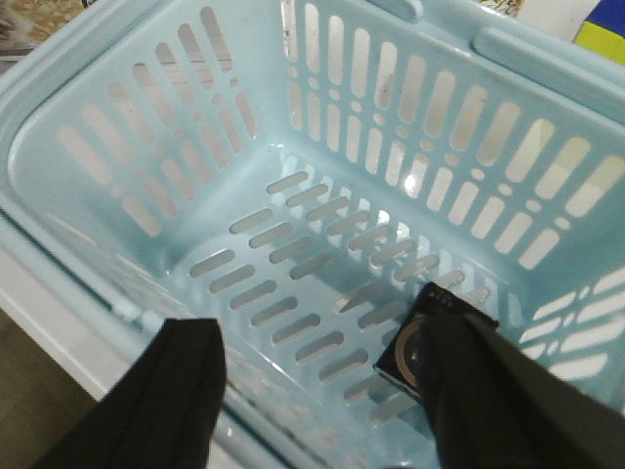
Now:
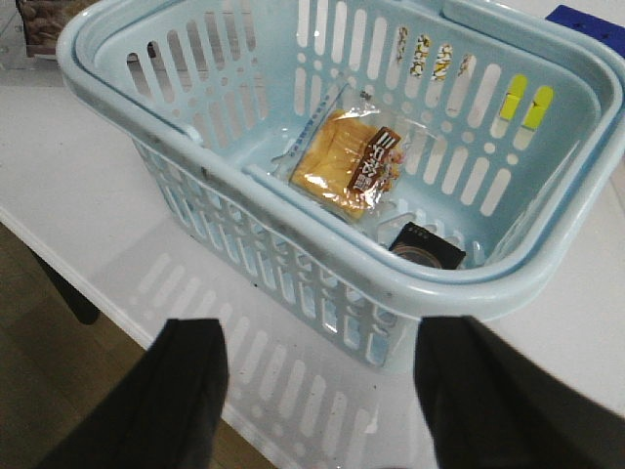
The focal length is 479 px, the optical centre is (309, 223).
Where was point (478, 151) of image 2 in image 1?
[517, 206]
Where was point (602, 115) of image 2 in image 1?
out of view
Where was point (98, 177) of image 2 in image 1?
hidden
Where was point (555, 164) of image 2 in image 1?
[622, 252]
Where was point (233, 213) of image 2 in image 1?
hidden
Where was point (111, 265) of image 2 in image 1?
[92, 335]
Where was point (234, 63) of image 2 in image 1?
[207, 92]
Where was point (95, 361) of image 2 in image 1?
hidden
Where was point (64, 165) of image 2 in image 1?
hidden
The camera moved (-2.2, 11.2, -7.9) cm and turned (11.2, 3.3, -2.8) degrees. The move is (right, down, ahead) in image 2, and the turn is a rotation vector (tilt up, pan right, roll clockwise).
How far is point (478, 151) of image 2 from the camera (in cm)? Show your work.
Match in image 1: (517, 206)
Lens distortion: small
With the camera's turn undone = (517, 206) rotated by (-11.2, -3.3, 2.8) degrees = (486, 309)
Shift in y = 309 − 151 = 158 px
Pixels from centre = 309 − 223 = 86 px
Depth = (focal length × move down − pixels from centre × move ahead) ÷ shift = (479 × 11.2 − 86 × (-7.9)) ÷ 158 = (5364.8 − (-679.4)) ÷ 158 = 6044.2 ÷ 158 = 38.3 cm
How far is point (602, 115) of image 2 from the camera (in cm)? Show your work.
Match in image 1: out of view, so can't triangulate
Estimated depth ≈ 27.1 cm
